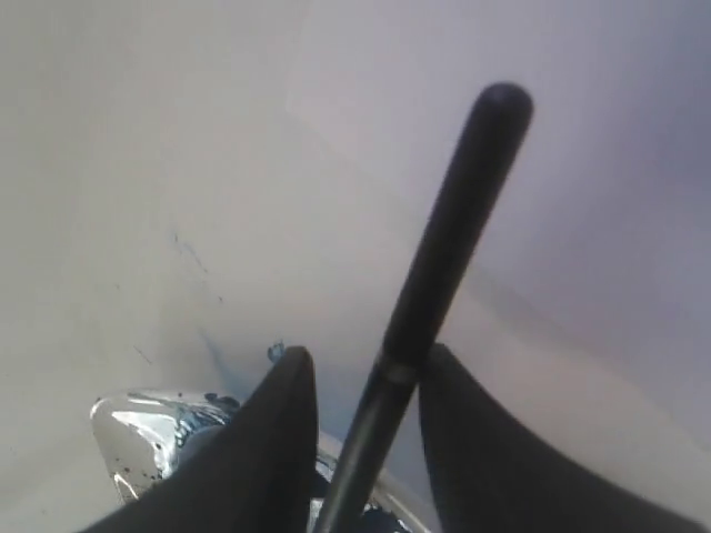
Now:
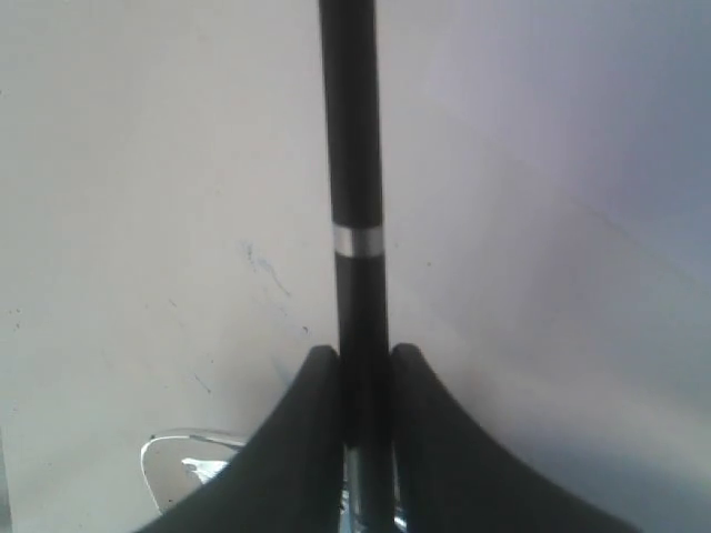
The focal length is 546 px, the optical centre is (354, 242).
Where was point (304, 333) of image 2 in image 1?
[220, 302]
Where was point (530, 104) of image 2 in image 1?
[355, 121]
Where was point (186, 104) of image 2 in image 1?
[123, 116]
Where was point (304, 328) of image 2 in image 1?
[220, 298]
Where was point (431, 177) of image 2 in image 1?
[299, 173]
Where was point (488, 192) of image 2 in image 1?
[335, 184]
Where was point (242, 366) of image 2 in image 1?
[174, 336]
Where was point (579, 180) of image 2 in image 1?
[386, 174]
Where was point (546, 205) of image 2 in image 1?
[369, 193]
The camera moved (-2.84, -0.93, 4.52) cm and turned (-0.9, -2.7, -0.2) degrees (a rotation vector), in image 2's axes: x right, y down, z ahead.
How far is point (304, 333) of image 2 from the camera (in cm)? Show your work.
In image 1: (220, 302)
Lens distortion: small
With the camera's turn undone = (220, 302) rotated by (0.9, 2.7, 0.2) degrees = (247, 292)
Shift in x = 247 - 304 = -57 px
Pixels from centre = 247 - 354 = -107 px
Depth = (focal length · move right - pixels from centre · move ahead) / shift = (546 · (-2.84) - (-107) · 4.52) / (-57) = (-1550.64 - (-483.64)) / (-57) = -1067 / (-57) = 18.7 cm
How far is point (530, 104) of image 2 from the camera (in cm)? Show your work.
In image 1: (355, 121)
Lens distortion: small
With the camera's turn undone = (355, 121) rotated by (0.9, 2.7, 0.2) degrees = (381, 112)
Shift in x = 381 - 530 = -149 px
Pixels from centre = 381 - 354 = 27 px
Depth = (focal length · move right - pixels from centre · move ahead) / shift = (546 · (-2.84) - 27 · 4.52) / (-149) = (-1550.64 - 122.04) / (-149) = -1672.68 / (-149) = 11.2 cm
